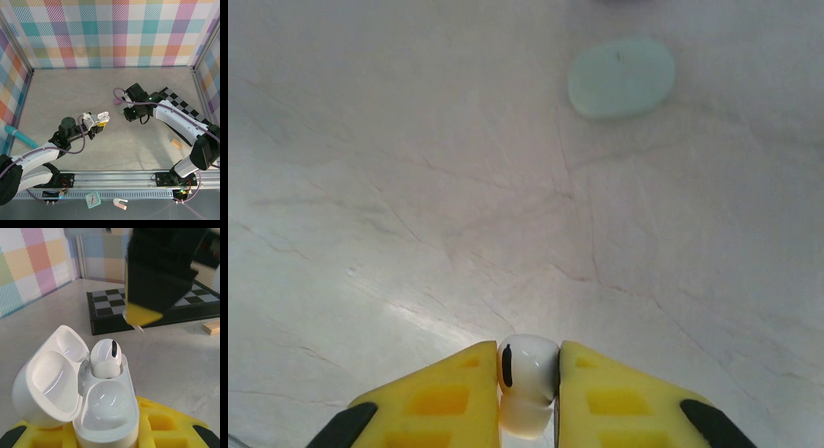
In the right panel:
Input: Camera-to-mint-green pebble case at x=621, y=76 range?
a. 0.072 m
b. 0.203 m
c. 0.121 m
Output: b.
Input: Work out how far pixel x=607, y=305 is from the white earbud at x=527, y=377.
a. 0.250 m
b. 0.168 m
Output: b.
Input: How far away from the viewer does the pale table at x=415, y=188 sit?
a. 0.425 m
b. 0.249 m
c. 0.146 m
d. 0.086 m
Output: b.
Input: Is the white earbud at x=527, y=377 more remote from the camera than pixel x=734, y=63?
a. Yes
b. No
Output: b.
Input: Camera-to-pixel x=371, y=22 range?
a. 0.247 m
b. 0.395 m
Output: a.
